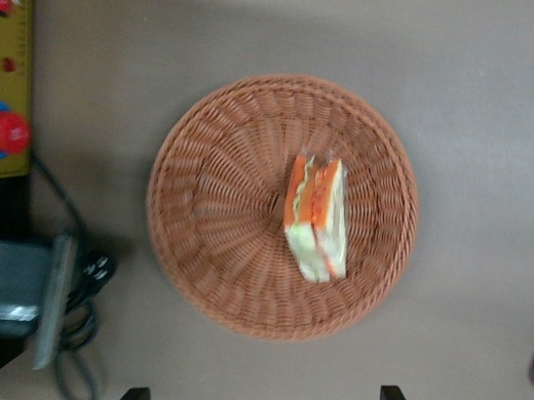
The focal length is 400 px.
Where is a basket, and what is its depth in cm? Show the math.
Location: (205, 188)
Opposite edges: (171, 132), (395, 281)
Apparent span = sqrt((395 - 171)^2 + (281 - 132)^2) = 269 px
Physical span ≈ 28.9 cm
Distance from the camera = focal length * physical span / apparent span = 400 * 28.9 / 269 = 43.0 cm
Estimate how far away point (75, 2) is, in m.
0.43
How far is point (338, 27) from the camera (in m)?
0.44
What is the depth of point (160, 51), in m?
0.44
